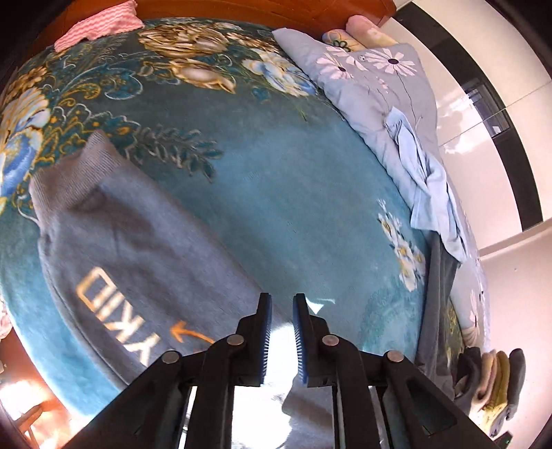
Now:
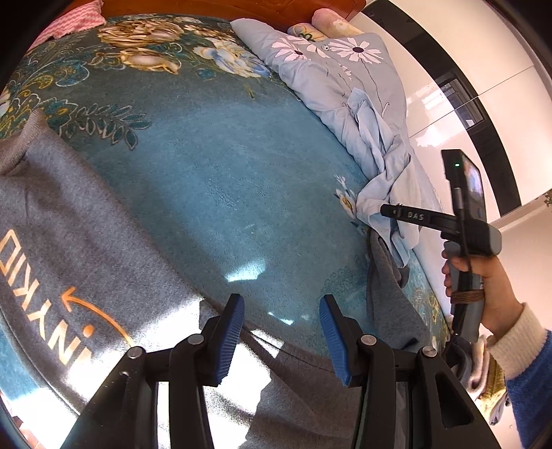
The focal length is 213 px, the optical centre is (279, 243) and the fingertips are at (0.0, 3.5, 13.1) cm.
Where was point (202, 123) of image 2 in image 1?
[269, 153]
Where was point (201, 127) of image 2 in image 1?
[269, 158]
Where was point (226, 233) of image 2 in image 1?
[299, 263]
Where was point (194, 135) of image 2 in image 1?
[265, 167]
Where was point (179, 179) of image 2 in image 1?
[259, 214]
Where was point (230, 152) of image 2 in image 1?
[296, 185]
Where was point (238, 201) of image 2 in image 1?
[307, 234]
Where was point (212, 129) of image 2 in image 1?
[278, 160]
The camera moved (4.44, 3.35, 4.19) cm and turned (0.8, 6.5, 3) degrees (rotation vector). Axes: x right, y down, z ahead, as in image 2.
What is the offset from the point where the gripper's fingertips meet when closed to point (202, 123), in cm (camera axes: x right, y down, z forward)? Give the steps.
Match in image 1: (269, 153)
Lens distortion: too large to triangulate
Depth by eye ≈ 21.4 cm
Right of the camera ≈ -9.2 cm
Down from the camera ≈ -14.4 cm
From the fingertips = (right, down, depth) − fingertips = (-9.2, -14.4, 21.4) − (0.0, 3.5, 13.1) = (-9.2, -17.9, 8.3) cm
Would closing now pinch that exact spot? no
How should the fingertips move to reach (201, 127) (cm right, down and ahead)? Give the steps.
Match in image 1: (269, 158)
Lens distortion: too large to triangulate
Depth by eye ≈ 21.1 cm
Right of the camera ≈ -9.1 cm
Down from the camera ≈ -13.5 cm
From the fingertips = (right, down, depth) − fingertips = (-9.1, -13.5, 21.1) − (0.0, 3.5, 13.1) = (-9.1, -17.0, 8.0) cm
Would closing now pinch that exact spot? no
